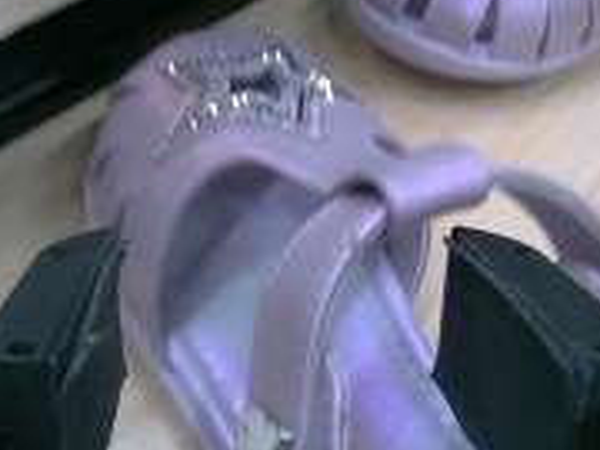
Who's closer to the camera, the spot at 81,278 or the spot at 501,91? The spot at 81,278 sits closer.
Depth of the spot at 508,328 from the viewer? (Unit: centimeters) About 8.4 cm.
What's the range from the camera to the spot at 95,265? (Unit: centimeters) Somewhere near 8.6 cm.
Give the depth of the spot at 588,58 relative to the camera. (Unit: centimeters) Roughly 26.0 cm from the viewpoint.
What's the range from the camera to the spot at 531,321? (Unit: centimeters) Roughly 8.0 cm from the viewpoint.
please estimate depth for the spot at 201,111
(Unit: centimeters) I'd say 14.6 cm.
